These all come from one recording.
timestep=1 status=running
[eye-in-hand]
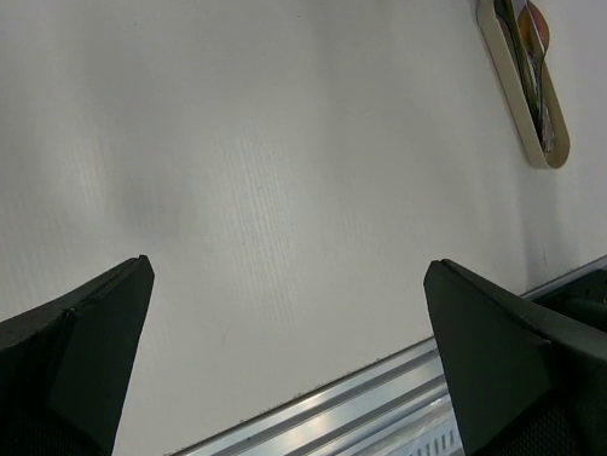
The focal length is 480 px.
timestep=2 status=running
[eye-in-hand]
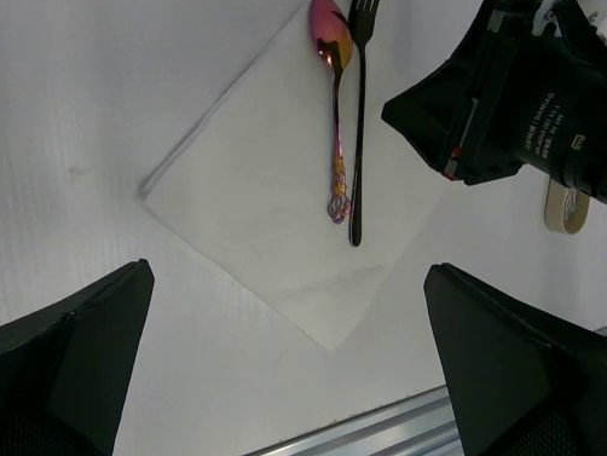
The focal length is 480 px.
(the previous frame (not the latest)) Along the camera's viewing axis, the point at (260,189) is 35.4 cm out.
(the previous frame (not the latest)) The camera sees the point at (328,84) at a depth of 37.3 cm.
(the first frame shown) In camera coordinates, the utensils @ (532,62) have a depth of 46.2 cm.
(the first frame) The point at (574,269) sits 55.8 cm from the camera.
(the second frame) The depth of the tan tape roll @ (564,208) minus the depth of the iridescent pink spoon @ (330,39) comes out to 17.7 cm.
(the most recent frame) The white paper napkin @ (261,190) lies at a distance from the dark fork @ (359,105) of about 10.1 cm.
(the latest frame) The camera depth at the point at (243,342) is 34.3 cm.
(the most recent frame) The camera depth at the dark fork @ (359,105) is 35.5 cm.
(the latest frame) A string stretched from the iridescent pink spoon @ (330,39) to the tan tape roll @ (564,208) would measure 33.0 cm.
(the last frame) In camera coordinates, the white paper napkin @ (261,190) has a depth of 32.8 cm.
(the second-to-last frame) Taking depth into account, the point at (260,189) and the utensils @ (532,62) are 31.0 cm apart.
